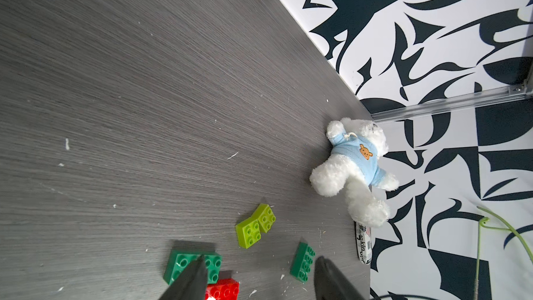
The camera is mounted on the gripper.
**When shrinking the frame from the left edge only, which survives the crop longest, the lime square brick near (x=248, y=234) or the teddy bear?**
the teddy bear

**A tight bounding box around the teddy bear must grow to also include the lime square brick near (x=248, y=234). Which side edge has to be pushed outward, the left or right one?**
left

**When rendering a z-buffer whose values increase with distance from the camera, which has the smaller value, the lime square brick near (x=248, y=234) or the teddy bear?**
the lime square brick

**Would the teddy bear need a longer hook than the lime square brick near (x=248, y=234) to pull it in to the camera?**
yes

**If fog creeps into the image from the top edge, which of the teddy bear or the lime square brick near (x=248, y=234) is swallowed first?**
the teddy bear

